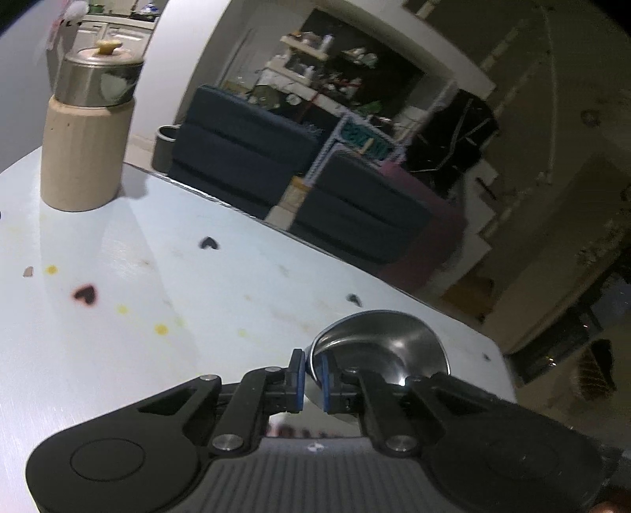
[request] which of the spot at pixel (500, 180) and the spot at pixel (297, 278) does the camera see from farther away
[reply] the spot at pixel (500, 180)
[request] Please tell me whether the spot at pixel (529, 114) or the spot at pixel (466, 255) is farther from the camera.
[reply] the spot at pixel (466, 255)
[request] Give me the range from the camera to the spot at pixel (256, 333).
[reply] 0.38 m
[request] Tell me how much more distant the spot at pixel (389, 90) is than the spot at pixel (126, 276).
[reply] 1.49 m
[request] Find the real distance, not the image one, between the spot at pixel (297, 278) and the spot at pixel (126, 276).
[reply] 0.27 m
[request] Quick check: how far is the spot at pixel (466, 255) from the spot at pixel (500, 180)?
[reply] 0.74 m
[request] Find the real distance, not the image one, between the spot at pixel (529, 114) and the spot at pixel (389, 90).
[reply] 1.09 m
